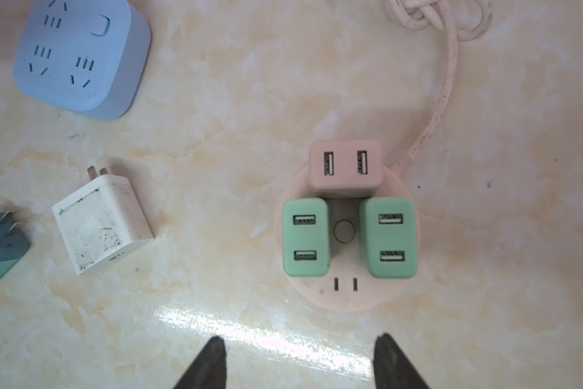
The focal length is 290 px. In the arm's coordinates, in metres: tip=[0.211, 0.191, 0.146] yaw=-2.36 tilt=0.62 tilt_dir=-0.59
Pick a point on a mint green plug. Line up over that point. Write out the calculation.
Mint green plug: at (305, 236)
Spot straight below the gripper: (320, 290)
Error right in the picture: about -0.005 m
Error up in the picture: about 0.035 m
Picture right, in the arm's axes = (cos(yaw), sin(yaw)) = (cos(-2.36), sin(-2.36)) = (-0.710, -0.704)
Picture up, in the arm's axes = (-sin(yaw), cos(yaw)) = (0.704, -0.710)
Move = error right * picture right + error up * picture up = -0.005 * (-0.710, -0.704) + 0.035 * (0.704, -0.710) = (0.028, -0.021) m
Target = tip + move = (0.211, 0.191) + (0.028, -0.021) = (0.239, 0.170) m
Length of the move = sqrt(0.028^2 + (-0.021)^2) = 0.035 m
Lined up to begin with (within 0.02 m)? 0.035 >= 0.02, so no
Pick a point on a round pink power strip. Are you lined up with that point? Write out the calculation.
Round pink power strip: at (342, 298)
Spot straight below the gripper: (320, 290)
Error right in the picture: about 0.015 m
Error up in the picture: about -0.005 m
Picture right, in the arm's axes = (cos(yaw), sin(yaw)) = (cos(-2.36), sin(-2.36)) = (-0.710, -0.704)
Picture up, in the arm's axes = (-sin(yaw), cos(yaw)) = (0.704, -0.710)
Move = error right * picture right + error up * picture up = 0.015 * (-0.710, -0.704) + (-0.005) * (0.704, -0.710) = (-0.014, -0.007) m
Target = tip + move = (0.211, 0.191) + (-0.014, -0.007) = (0.197, 0.184) m
Length of the move = sqrt((-0.014)^2 + (-0.007)^2) = 0.016 m
Lined up (within 0.02 m)? 0.016 < 0.02, so yes
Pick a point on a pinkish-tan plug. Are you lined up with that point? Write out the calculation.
Pinkish-tan plug: at (346, 164)
Spot straight below the gripper: (320, 290)
Error right in the picture: about 0.018 m
Error up in the picture: about 0.071 m
Picture right, in the arm's axes = (cos(yaw), sin(yaw)) = (cos(-2.36), sin(-2.36)) = (-0.710, -0.704)
Picture up, in the arm's axes = (-sin(yaw), cos(yaw)) = (0.704, -0.710)
Move = error right * picture right + error up * picture up = 0.018 * (-0.710, -0.704) + 0.071 * (0.704, -0.710) = (0.037, -0.063) m
Target = tip + move = (0.211, 0.191) + (0.037, -0.063) = (0.248, 0.128) m
Length of the move = sqrt(0.037^2 + (-0.063)^2) = 0.073 m
Lined up (within 0.02 m)? 0.073 >= 0.02, so no
